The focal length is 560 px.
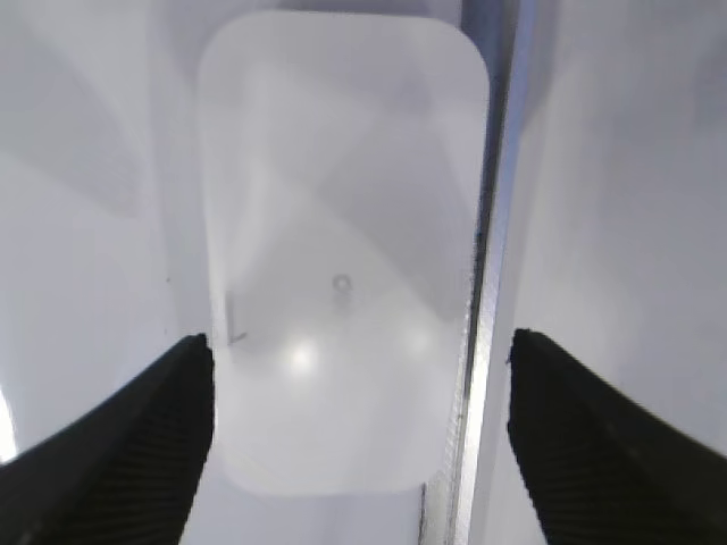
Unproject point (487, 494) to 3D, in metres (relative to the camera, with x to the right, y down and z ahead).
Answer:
(0.047, 0.095, 0.218)

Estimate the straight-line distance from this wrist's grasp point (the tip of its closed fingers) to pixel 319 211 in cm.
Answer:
3.7

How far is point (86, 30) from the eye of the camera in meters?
0.140

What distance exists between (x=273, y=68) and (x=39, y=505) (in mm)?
92

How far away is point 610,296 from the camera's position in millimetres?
187

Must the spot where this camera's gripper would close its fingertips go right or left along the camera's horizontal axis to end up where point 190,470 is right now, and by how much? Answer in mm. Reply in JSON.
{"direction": "left", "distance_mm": 32}

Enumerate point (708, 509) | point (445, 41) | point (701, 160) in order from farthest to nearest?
1. point (701, 160)
2. point (445, 41)
3. point (708, 509)

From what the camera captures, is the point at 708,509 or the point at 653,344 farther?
the point at 653,344

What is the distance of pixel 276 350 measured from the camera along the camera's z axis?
143 millimetres

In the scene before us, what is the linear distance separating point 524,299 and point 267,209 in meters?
0.097

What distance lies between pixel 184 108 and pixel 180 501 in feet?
0.319

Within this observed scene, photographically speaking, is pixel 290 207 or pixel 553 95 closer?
pixel 290 207

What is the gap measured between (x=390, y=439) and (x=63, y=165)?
0.389ft

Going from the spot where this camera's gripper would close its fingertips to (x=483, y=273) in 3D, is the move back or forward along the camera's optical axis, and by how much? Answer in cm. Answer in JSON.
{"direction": "forward", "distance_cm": 5.8}

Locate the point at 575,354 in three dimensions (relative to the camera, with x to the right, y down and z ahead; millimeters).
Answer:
(73, 36, 195)

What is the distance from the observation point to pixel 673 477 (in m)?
0.069

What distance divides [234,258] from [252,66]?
44mm

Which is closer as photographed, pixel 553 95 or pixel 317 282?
pixel 317 282

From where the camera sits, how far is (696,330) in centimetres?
19.5

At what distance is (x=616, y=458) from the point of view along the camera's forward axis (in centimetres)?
7.6

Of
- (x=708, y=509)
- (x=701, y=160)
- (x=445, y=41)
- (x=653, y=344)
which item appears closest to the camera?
(x=708, y=509)

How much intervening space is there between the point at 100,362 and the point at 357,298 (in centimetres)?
9.4

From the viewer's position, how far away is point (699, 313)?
0.192 m

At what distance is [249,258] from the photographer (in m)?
0.132

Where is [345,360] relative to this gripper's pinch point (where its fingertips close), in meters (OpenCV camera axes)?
(-0.004, 0.003, 0.025)

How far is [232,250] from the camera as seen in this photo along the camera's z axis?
13.2 cm

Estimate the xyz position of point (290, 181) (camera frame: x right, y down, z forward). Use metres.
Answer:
(-0.017, -0.016, 0.128)
